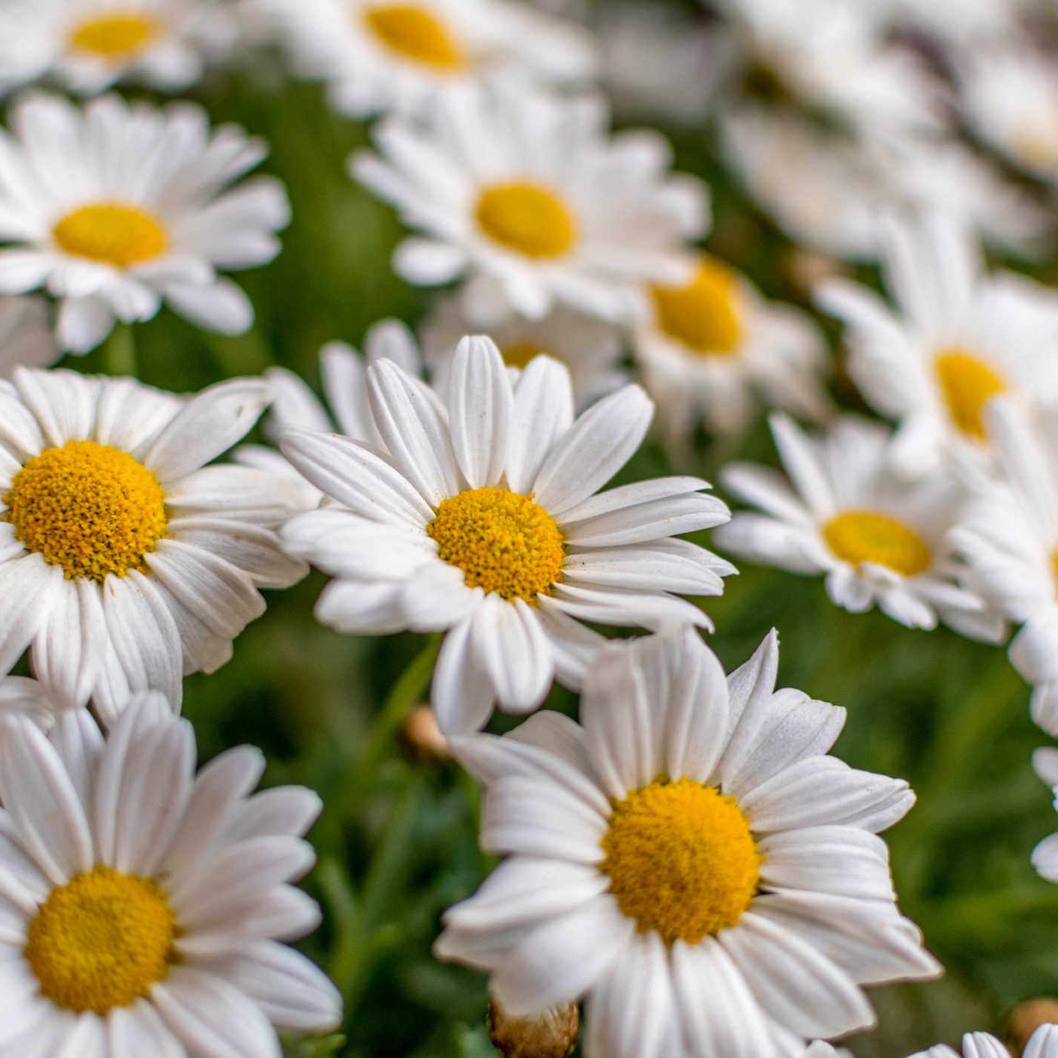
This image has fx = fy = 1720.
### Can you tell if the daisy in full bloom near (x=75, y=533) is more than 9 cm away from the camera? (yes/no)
yes

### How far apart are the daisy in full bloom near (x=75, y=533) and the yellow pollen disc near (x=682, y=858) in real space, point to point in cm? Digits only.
5.7

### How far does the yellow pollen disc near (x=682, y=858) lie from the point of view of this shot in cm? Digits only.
13.6

